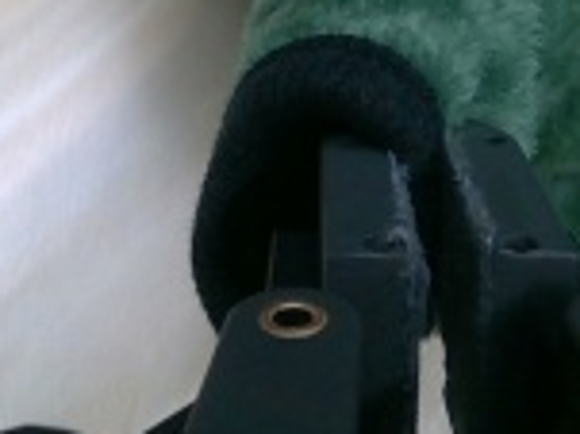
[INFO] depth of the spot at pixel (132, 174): 177 mm.
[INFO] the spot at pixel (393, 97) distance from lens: 97 mm.
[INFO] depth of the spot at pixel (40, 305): 164 mm.
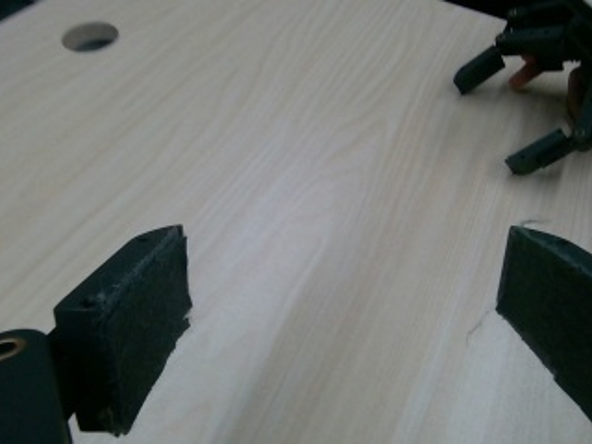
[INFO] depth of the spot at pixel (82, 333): 64 mm.
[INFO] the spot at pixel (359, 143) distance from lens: 309 mm.
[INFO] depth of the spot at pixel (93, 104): 326 mm.
